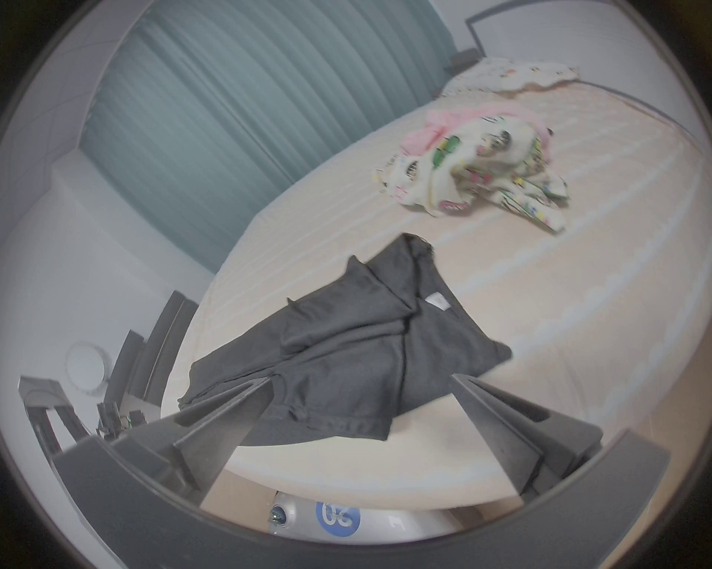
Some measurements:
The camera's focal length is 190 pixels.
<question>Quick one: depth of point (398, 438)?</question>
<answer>Roughly 12.7 cm.</answer>
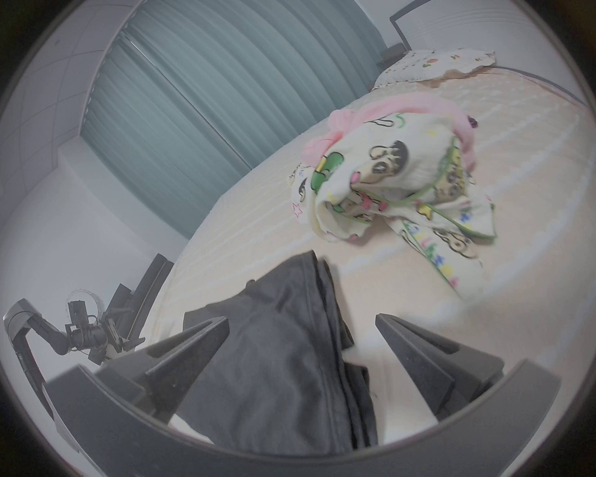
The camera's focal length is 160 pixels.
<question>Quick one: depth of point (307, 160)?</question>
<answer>Roughly 22.6 cm.</answer>
